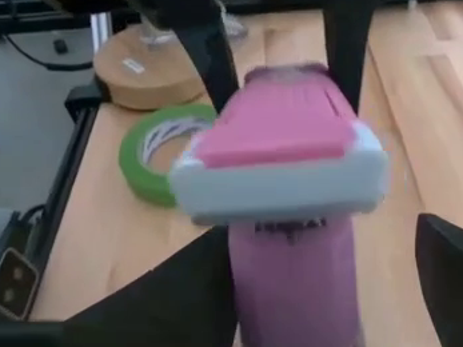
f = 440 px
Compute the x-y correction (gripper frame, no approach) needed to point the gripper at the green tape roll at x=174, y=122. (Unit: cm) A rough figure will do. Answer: 14 cm to the left, 7 cm down
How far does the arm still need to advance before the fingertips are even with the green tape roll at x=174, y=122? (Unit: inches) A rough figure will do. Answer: around 14 in
